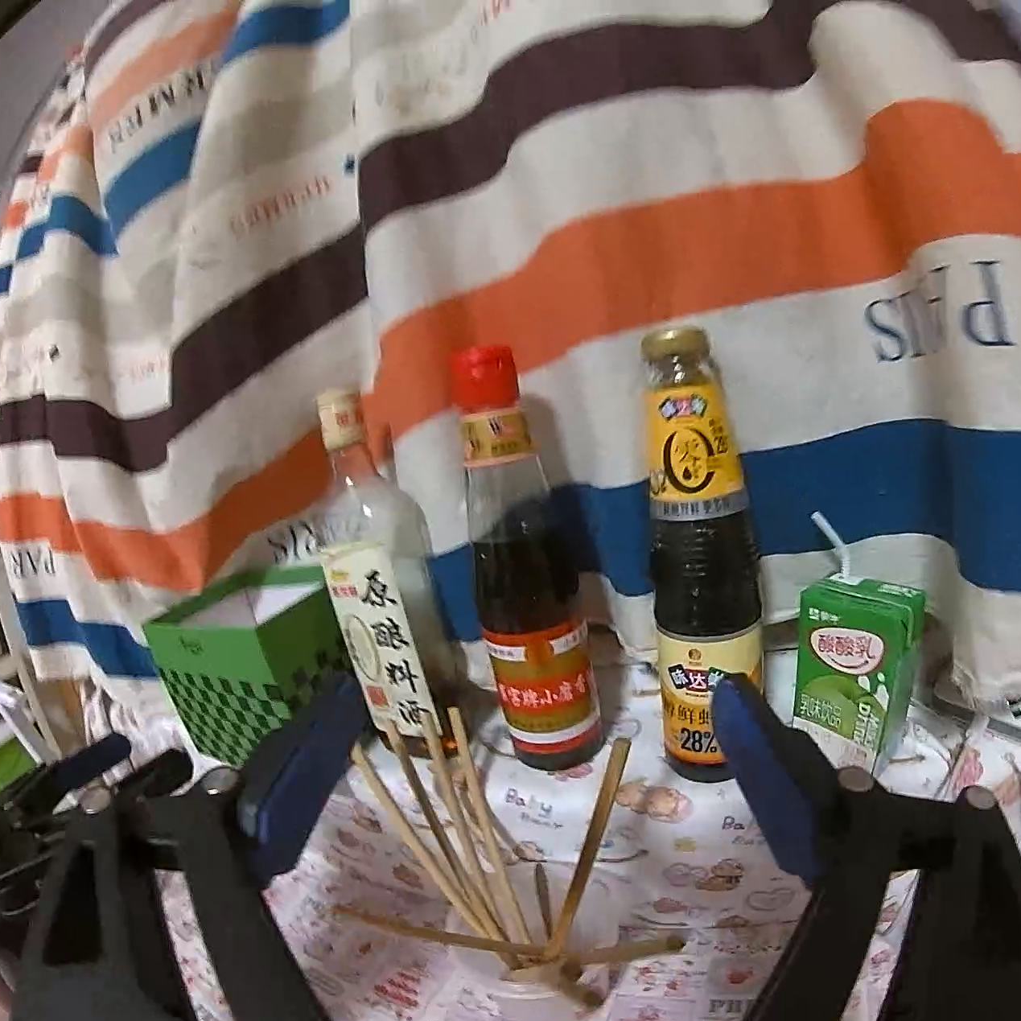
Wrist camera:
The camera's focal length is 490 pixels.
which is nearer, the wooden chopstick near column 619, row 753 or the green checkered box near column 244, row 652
Looks like the wooden chopstick.
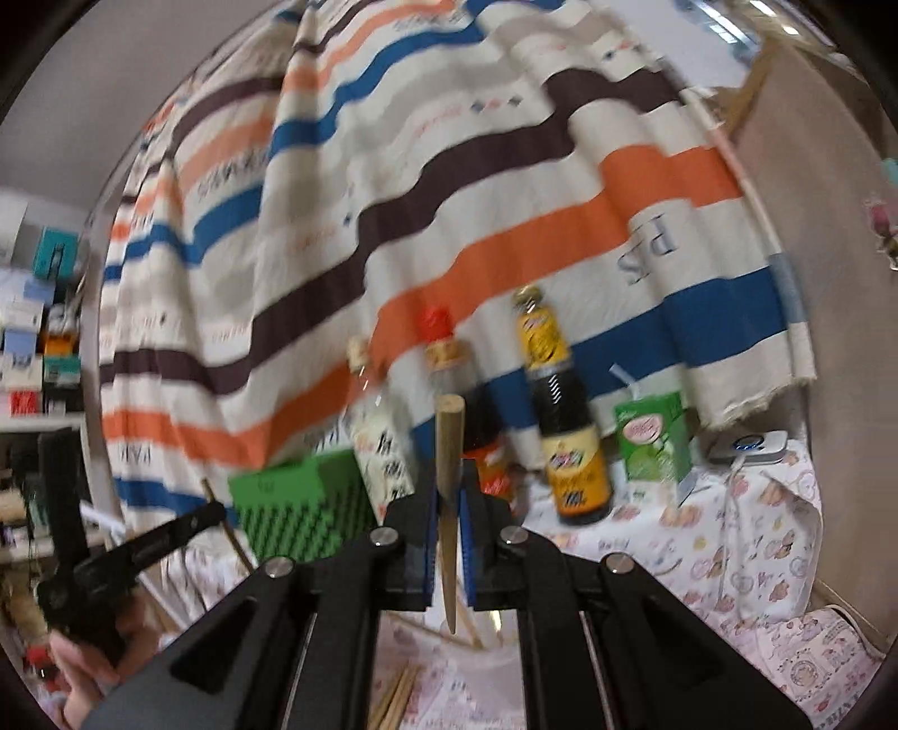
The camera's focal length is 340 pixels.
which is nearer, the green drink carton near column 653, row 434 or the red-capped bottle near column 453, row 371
Looks like the green drink carton.
